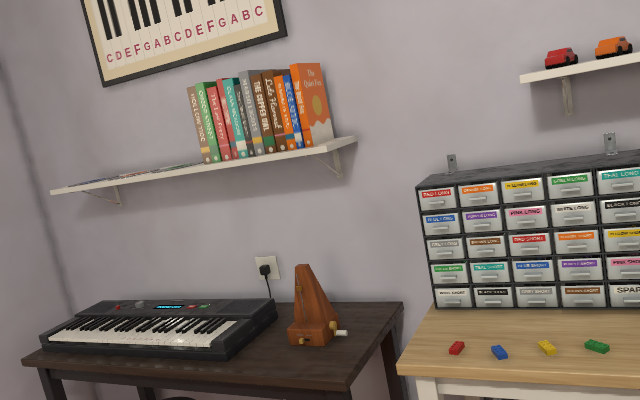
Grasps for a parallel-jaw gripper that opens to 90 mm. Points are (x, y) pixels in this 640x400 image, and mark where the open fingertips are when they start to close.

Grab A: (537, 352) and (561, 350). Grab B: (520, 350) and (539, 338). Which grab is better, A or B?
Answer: A

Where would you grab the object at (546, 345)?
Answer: [[537, 351], [557, 347]]

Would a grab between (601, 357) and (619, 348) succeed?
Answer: No

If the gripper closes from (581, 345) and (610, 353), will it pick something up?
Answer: Yes

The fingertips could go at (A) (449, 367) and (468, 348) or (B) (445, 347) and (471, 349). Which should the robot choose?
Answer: B

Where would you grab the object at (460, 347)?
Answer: [[440, 350], [472, 350]]

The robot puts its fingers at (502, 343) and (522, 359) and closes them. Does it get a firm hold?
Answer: No

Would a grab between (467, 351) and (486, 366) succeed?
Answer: No

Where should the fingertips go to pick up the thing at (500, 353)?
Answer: [[489, 355], [509, 351]]

